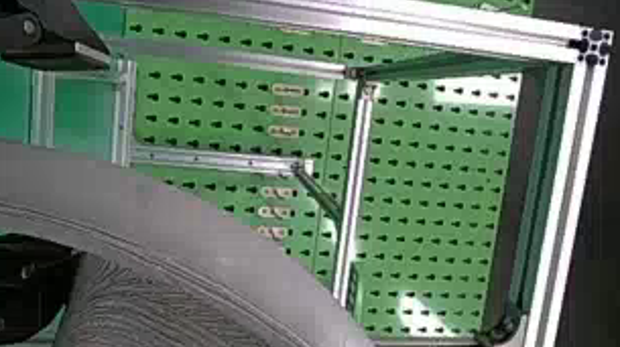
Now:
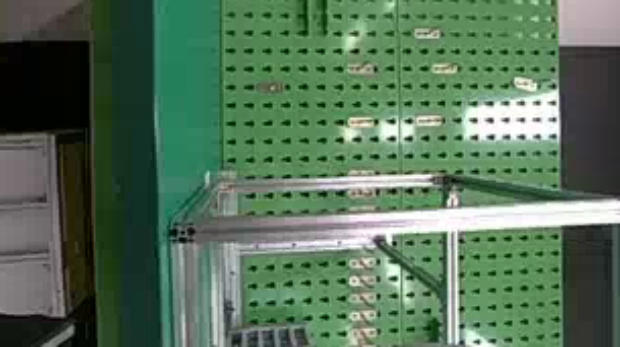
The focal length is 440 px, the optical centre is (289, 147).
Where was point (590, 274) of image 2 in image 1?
hidden
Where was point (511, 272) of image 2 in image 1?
[442, 224]
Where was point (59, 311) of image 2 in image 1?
out of view
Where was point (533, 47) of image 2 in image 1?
out of view
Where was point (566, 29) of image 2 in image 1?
out of view
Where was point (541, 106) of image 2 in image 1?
hidden
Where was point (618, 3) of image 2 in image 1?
out of view
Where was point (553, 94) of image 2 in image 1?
hidden
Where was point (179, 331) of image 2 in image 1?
out of view
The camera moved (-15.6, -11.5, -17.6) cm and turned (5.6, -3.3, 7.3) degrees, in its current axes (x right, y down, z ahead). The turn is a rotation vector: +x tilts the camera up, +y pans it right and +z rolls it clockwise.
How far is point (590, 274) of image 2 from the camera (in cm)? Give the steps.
In image 1: hidden, so can't triangulate
Depth ~ 138.7 cm
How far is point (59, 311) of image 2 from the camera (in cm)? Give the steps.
In image 1: out of view, so can't triangulate
Depth ~ 81.4 cm
